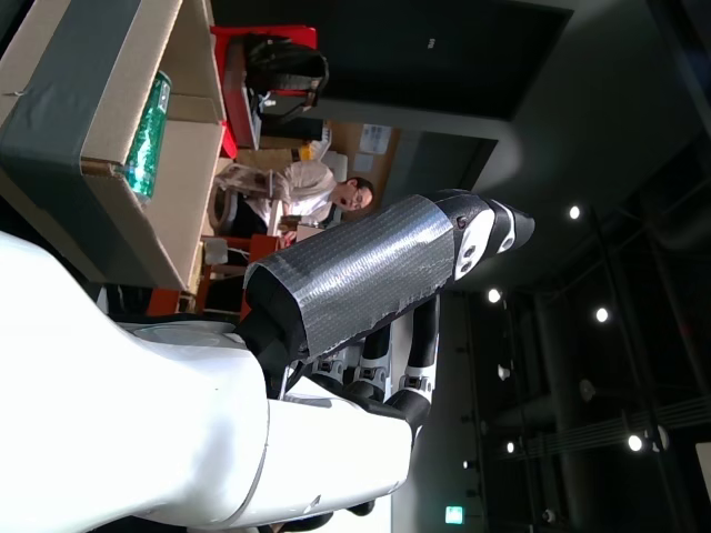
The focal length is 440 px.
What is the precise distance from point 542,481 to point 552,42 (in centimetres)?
429.8

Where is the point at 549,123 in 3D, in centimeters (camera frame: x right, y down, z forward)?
(157.3, -119.4, 357.2)

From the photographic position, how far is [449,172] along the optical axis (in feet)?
14.882

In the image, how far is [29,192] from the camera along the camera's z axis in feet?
0.917

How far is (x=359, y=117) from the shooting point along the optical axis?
369.8cm

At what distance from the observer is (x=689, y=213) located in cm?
368.4

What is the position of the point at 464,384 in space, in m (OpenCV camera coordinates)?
(1.366, 1.475, 5.570)

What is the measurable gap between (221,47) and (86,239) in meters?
1.715

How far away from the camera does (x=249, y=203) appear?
2.391m

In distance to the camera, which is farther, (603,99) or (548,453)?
(548,453)

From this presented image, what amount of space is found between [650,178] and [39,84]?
4867 mm

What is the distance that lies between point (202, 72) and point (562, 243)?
202.47 inches

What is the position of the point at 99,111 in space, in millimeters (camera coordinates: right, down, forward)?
(-159, -97, 267)

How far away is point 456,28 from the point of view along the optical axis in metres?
3.006

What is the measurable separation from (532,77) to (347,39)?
1.406 meters

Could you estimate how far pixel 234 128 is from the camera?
1.962m

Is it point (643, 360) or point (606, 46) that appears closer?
point (606, 46)

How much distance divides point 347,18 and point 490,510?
5.157 meters

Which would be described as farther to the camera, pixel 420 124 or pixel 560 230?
pixel 560 230

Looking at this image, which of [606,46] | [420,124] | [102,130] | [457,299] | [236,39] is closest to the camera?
[102,130]

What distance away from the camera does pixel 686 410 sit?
135.06 inches

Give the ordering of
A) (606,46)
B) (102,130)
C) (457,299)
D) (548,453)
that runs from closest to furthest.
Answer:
(102,130)
(606,46)
(548,453)
(457,299)

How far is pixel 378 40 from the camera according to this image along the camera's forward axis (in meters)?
3.142
